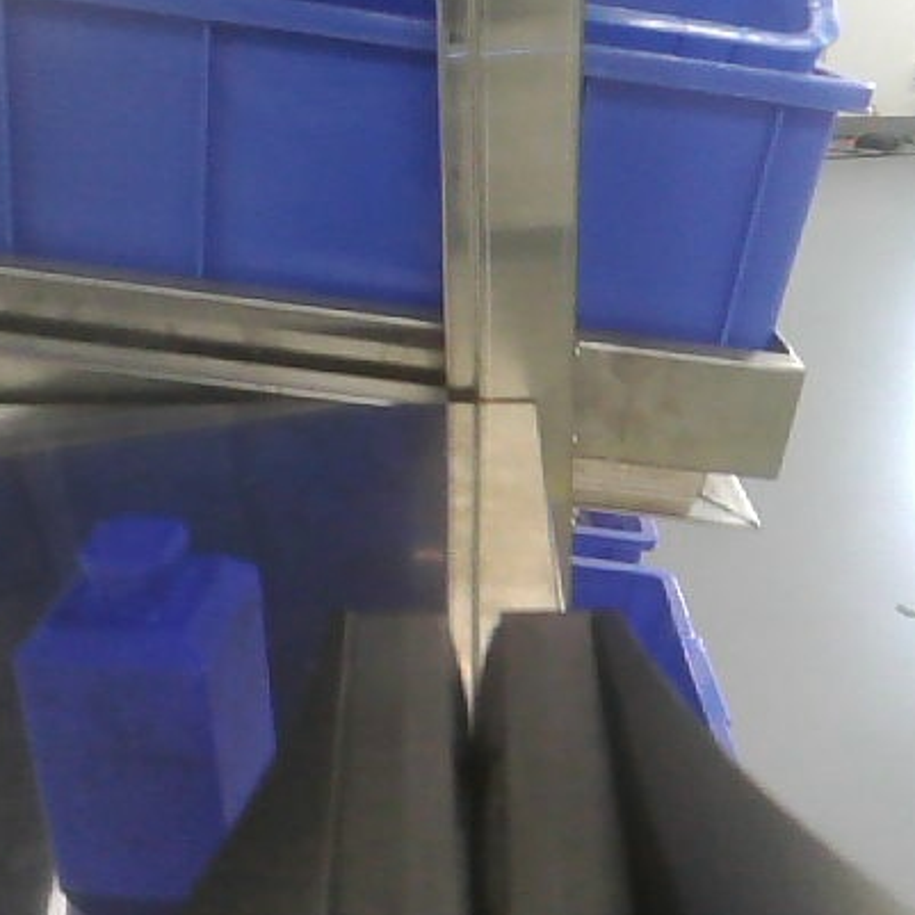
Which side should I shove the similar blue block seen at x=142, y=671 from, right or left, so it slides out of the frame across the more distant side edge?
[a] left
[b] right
[a]
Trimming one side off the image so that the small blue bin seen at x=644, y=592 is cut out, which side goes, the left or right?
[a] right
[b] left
[a]
